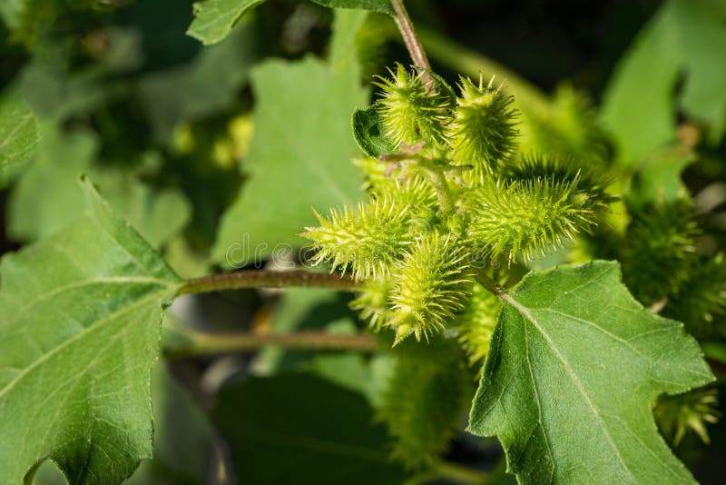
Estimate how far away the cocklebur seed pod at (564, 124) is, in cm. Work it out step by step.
Edge pixels: (531, 143), (612, 143)
Physical span ≈ 2.1 cm
Span in pixels = 612 − 531 = 81 px
Focal length ≈ 2000 px
Distance = focal length × physical span ÷ span in pixels = 2000 × 2.1 ÷ 81 = 51.9 cm
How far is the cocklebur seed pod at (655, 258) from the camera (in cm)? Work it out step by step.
Edge pixels: (678, 198), (647, 305)
Physical span ≈ 2.5 cm
Span in pixels = √((678 − 647)² + (305 − 198)²) = 111 px
Distance = focal length × physical span ÷ span in pixels = 2000 × 2.5 ÷ 111 = 45.0 cm
